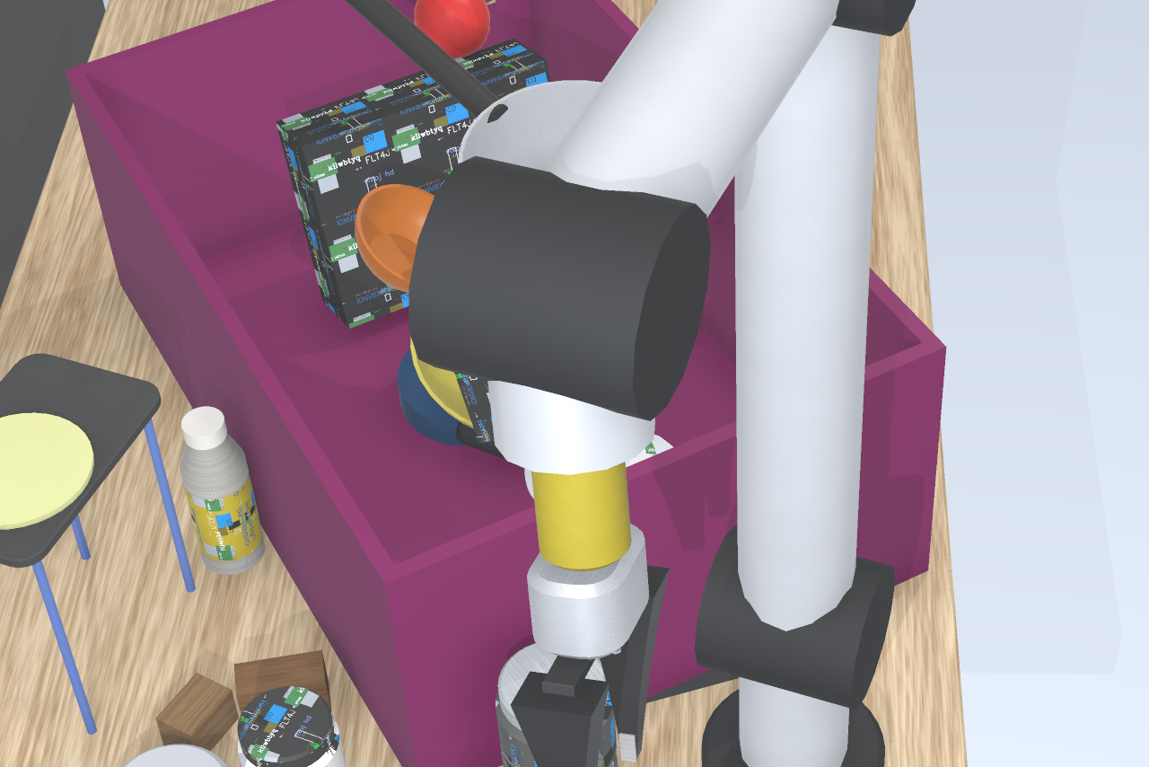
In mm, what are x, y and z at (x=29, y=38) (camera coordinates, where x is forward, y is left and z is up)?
(2317, 554, 350)

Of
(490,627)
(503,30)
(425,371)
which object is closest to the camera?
(490,627)

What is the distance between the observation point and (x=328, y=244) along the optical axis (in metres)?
1.78

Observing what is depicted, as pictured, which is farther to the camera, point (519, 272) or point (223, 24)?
point (223, 24)

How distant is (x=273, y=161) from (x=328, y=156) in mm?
147

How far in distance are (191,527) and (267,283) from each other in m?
0.27

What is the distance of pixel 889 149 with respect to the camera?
1976mm

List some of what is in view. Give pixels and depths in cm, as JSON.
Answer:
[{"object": "bottle", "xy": [220, 494], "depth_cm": 160.7}]

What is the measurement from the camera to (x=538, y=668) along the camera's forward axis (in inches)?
55.88

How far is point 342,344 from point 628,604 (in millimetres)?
862

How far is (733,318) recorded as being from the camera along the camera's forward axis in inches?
69.27

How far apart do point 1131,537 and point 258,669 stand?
4.906 feet

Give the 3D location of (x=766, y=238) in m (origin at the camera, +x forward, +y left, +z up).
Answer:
(1.147, -0.096, 0.073)

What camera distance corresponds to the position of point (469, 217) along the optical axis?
921 mm

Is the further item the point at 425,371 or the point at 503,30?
the point at 503,30

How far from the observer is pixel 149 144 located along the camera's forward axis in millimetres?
1817

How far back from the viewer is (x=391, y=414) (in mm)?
1771

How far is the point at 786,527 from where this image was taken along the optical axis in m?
1.29
